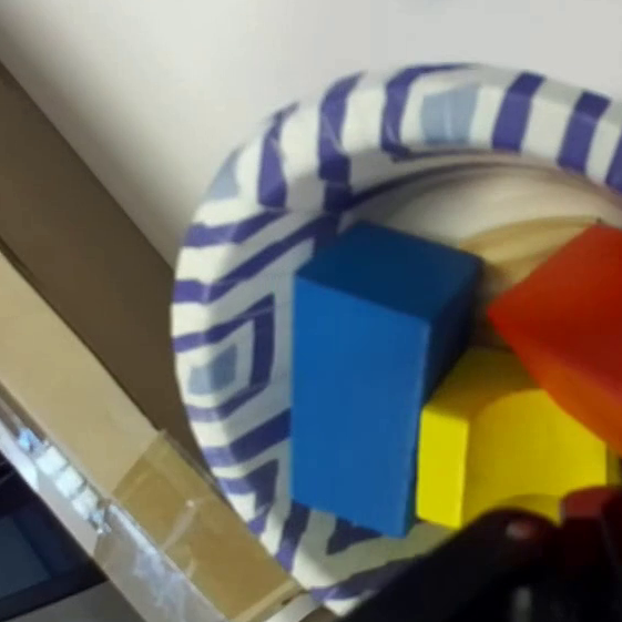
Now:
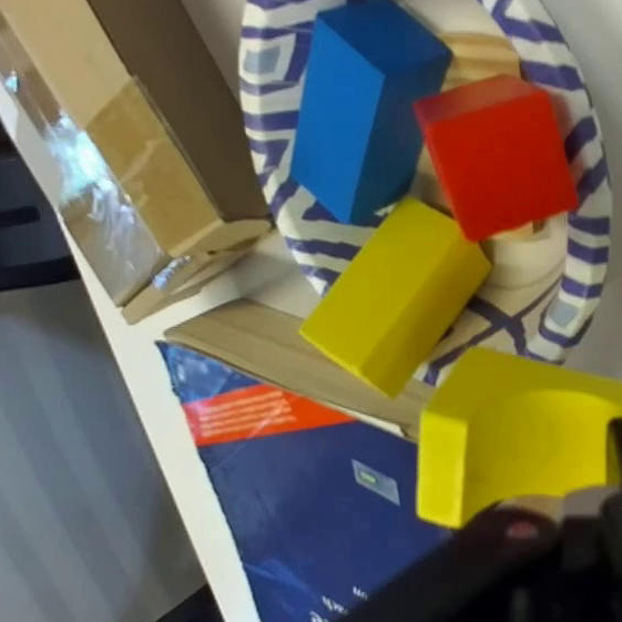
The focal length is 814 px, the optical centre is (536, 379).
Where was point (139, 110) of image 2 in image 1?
[173, 467]
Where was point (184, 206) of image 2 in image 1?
[244, 568]
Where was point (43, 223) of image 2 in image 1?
hidden
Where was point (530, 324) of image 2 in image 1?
out of view
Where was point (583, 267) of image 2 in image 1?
out of view
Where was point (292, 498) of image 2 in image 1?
out of view
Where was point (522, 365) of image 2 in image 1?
out of view
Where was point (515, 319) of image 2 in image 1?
out of view
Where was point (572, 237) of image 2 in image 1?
out of view
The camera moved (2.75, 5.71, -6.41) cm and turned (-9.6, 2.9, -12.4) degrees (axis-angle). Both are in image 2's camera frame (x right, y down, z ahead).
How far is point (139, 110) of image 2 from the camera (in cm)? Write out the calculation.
Same point in image 1: (173, 467)
Lens distortion: small
Corrected for the turn = (173, 467) rotated by (9.6, -2.9, 12.4) degrees = (125, 245)
Shift in y = 245 − 110 = 135 px
Pixels from centre = 245 − 379 = -134 px
Depth = (focal length × move down − pixels from centre × move ahead) ÷ shift = (814 × 5.71 − (-134) × (-6.41)) ÷ 135 = (4647.94 − 858.94) ÷ 135 = 3789 ÷ 135 = 28.1 cm
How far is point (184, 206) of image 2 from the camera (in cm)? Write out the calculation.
Same point in image 1: (244, 568)
Lens distortion: small
Corrected for the turn = (244, 568) rotated by (9.6, -2.9, 12.4) degrees = (183, 361)
Shift in y = 361 − 206 = 155 px
Pixels from centre = 361 − 379 = -18 px
Depth = (focal length × move down − pixels from centre × move ahead) ÷ shift = (814 × 5.71 − (-18) × (-6.41)) ÷ 155 = (4647.94 − 115.38) ÷ 155 = 4532.56 ÷ 155 = 29.2 cm
